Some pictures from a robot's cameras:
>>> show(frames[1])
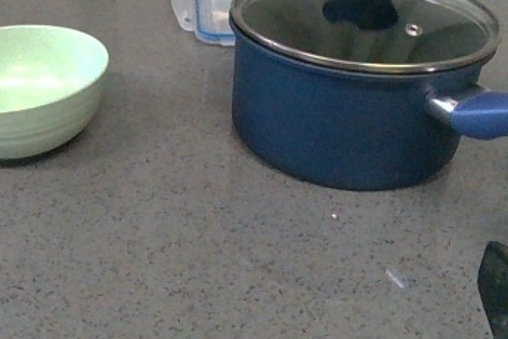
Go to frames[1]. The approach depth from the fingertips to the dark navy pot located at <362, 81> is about 211 mm.
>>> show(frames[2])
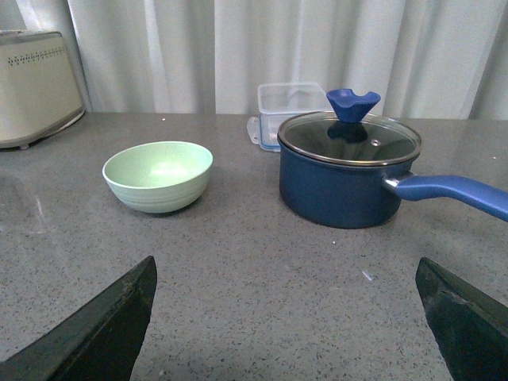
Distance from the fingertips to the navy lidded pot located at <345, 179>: 244 mm.
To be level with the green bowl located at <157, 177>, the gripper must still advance 322 mm.
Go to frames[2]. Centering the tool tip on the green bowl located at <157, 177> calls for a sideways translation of 146 mm to the left.
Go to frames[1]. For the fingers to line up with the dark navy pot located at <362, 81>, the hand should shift 91 mm to the right.
